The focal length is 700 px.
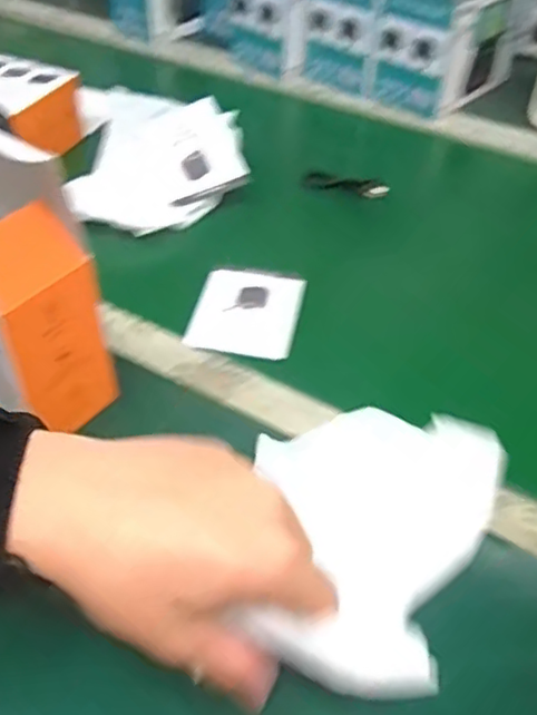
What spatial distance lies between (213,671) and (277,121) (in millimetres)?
700

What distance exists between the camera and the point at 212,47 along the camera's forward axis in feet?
3.016

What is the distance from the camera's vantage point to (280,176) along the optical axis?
82.4cm

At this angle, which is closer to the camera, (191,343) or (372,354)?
(191,343)

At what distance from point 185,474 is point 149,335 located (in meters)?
0.257

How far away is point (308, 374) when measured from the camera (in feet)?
2.581

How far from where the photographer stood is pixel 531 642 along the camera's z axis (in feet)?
1.127

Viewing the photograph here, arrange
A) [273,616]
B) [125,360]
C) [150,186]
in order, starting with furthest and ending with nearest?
1. [150,186]
2. [125,360]
3. [273,616]

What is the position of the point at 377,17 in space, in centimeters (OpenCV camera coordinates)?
(11.0, -34.6, 74.4)

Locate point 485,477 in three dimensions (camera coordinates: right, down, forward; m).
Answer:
(0.111, 0.062, 0.358)

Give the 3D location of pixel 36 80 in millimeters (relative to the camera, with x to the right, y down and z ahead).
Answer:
(-220, -260, 668)

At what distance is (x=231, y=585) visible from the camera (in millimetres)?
241

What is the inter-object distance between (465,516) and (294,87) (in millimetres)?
624

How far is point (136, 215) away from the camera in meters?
0.588

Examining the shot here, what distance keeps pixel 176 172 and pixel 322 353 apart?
27.0 cm

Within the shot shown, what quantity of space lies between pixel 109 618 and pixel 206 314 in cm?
30.9

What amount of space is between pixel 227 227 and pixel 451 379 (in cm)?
29.7

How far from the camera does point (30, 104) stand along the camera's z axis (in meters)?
0.640

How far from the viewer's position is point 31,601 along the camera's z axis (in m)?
0.363

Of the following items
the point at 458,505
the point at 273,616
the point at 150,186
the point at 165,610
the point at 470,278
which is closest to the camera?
the point at 165,610

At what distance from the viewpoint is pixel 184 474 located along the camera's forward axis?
0.822 feet

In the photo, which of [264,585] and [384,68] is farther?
[384,68]

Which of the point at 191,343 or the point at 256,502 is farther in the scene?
the point at 191,343
